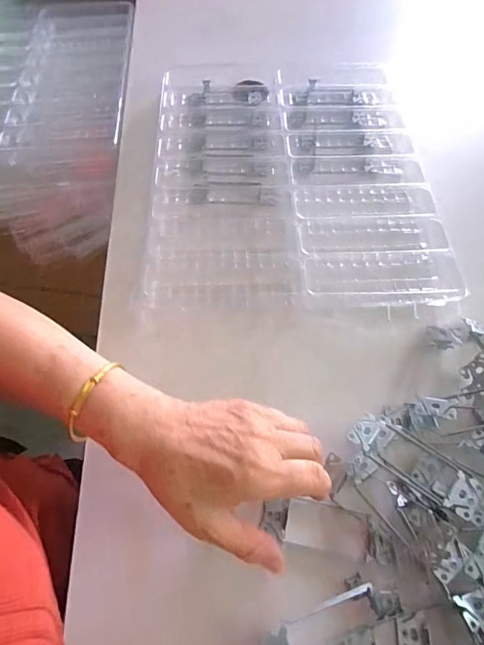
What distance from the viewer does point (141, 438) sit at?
27.6 centimetres

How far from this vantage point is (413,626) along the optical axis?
30.1 cm

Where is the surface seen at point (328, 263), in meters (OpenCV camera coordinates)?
(0.098, -0.067, 0.462)

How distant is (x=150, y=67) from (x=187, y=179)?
0.312 meters

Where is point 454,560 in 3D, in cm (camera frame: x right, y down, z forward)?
(15.5, 17.4, 29.8)

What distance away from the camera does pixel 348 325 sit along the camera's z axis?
424mm

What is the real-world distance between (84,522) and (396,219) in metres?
0.455

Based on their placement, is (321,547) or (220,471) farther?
(321,547)

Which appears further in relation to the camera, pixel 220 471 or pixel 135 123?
pixel 135 123

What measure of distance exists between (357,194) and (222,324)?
0.806 feet

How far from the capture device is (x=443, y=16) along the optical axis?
82.7 cm

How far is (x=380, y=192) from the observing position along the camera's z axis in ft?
1.675

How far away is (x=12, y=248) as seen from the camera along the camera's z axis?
751mm

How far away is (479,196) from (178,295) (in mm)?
947

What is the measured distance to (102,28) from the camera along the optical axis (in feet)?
2.466

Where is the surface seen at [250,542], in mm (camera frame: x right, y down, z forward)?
(6, 151, 280)

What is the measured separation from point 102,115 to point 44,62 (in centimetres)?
20.5

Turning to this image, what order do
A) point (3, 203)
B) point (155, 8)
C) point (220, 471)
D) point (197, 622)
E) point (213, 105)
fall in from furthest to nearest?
point (155, 8)
point (3, 203)
point (213, 105)
point (197, 622)
point (220, 471)

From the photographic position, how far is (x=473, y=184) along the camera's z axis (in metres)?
1.040

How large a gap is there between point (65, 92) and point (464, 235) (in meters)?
0.975

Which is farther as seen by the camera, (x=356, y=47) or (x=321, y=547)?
(x=356, y=47)

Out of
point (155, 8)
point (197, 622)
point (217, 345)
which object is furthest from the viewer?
point (155, 8)

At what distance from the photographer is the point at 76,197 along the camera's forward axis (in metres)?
0.693
